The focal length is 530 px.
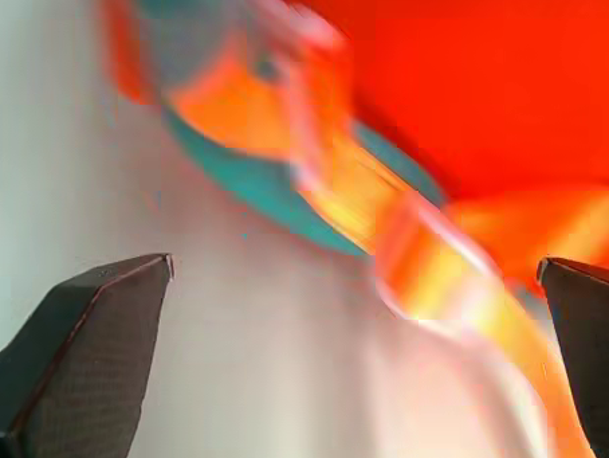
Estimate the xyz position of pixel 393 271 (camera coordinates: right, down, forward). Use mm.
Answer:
(23, 11, 138)

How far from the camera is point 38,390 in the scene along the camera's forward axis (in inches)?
2.25

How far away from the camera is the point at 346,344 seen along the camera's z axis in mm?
168

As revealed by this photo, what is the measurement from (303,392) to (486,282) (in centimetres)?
6.5

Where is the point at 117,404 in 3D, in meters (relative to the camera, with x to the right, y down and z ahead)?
(-0.027, 0.025, 0.076)

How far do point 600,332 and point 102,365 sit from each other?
0.074 m

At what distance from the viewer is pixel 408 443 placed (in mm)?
154

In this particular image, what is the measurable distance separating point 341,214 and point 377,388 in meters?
0.059

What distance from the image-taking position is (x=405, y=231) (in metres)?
0.136

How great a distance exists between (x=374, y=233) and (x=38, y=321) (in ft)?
0.296

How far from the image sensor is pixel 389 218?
0.452ft

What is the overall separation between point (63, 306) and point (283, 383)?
0.333ft

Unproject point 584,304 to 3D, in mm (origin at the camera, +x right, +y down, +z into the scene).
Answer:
(47, 13, 86)

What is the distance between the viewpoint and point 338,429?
0.510 ft

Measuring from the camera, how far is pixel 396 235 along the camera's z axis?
0.137 m

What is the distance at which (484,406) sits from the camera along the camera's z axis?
16.2 centimetres

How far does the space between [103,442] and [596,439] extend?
0.074m

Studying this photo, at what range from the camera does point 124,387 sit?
0.079 meters
